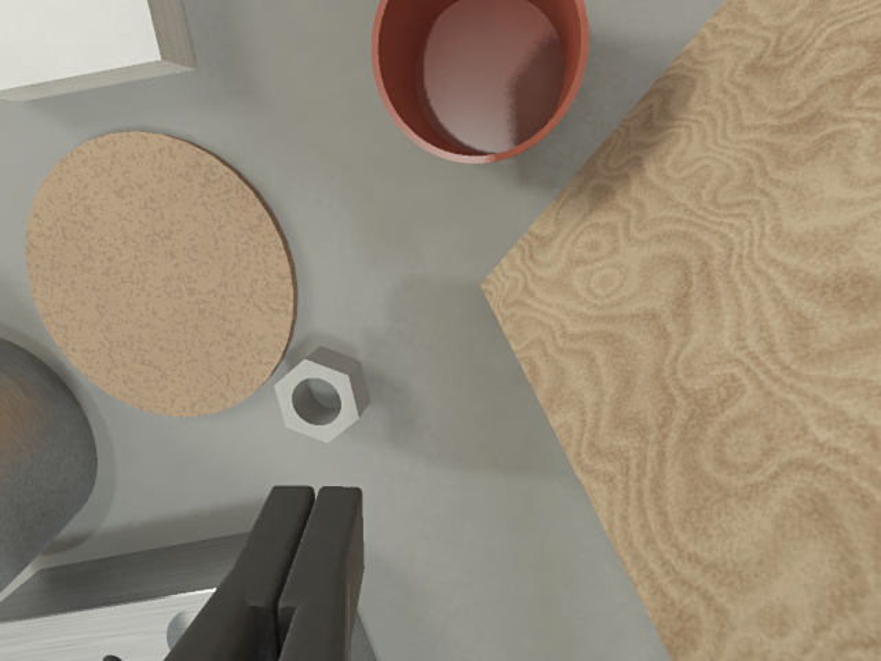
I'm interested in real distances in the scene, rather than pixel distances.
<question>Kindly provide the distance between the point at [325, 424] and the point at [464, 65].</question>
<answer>11.7 centimetres</answer>
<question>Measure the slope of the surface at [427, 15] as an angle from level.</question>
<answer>87°</answer>
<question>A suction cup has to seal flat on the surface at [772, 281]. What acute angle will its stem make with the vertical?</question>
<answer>67°</answer>
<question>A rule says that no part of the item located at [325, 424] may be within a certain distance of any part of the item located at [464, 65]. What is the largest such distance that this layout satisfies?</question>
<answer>7.3 centimetres</answer>
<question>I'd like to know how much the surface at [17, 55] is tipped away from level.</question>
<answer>0°</answer>
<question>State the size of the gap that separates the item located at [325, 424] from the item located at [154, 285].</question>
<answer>0.5 centimetres</answer>
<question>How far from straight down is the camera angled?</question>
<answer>19°</answer>
